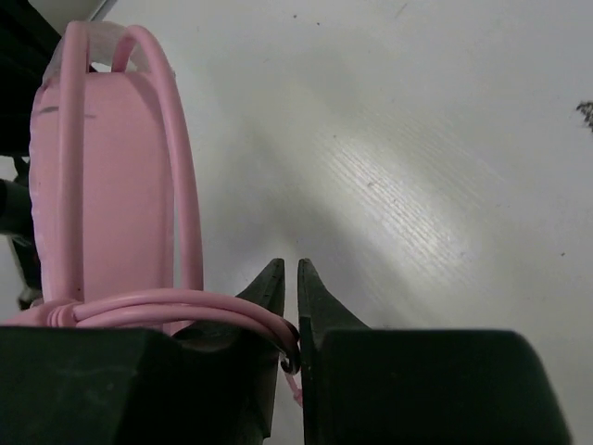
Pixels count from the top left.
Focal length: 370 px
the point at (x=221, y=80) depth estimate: 0.38 m.
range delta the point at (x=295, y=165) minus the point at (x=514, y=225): 0.08 m.
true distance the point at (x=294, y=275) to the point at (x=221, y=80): 0.22 m.
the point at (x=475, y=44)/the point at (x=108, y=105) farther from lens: The point at (x=475, y=44).
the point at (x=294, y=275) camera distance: 0.30 m.
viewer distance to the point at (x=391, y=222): 0.27 m.
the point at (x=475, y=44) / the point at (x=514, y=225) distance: 0.14 m.
